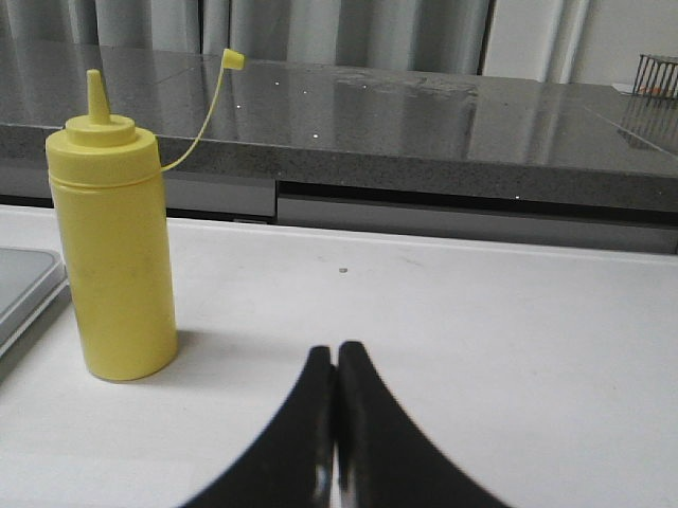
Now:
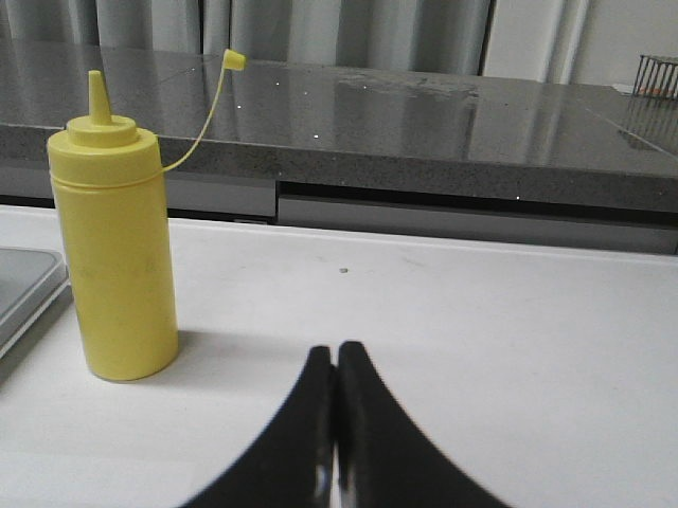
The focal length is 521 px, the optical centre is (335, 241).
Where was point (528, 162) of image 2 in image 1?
[527, 161]
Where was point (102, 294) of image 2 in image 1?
[100, 294]
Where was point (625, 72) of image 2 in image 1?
[625, 72]
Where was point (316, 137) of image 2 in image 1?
[315, 136]
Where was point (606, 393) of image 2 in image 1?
[606, 393]
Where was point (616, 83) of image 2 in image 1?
[615, 82]
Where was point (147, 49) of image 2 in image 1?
[147, 48]
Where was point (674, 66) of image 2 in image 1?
[674, 65]
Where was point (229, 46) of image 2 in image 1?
[228, 45]
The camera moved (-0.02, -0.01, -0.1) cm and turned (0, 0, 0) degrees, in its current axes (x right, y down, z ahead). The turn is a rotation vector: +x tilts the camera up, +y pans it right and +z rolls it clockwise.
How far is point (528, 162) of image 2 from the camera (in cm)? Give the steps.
In image 1: (527, 161)
Lens distortion: small
With the camera's turn undone = (527, 161) rotated by (0, 0, 0) degrees = (527, 161)
Disparity in x = 527 - 528 = -1 px, too small to triangulate
Depth by eye: about 56.5 cm
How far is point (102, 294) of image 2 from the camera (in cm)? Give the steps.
In image 1: (100, 294)
Lens distortion: small
With the camera's turn undone = (100, 294) rotated by (0, 0, 0) degrees = (100, 294)
Disparity in x = 100 - 102 = -2 px, too small to triangulate
Depth by eye: about 32.4 cm
